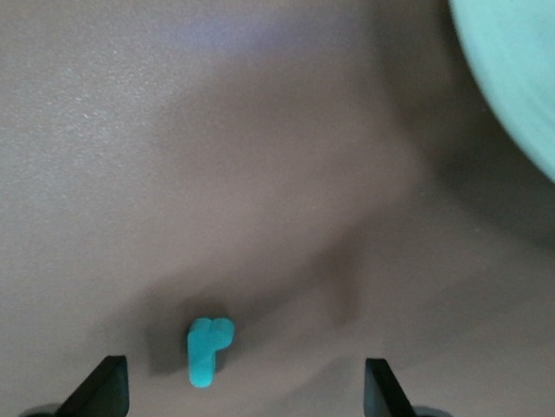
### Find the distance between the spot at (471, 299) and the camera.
0.156 m

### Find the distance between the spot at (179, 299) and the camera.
0.154 m

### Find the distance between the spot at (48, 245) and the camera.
0.148 m

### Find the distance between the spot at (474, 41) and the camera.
0.107 m

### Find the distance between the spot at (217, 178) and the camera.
0.143 m

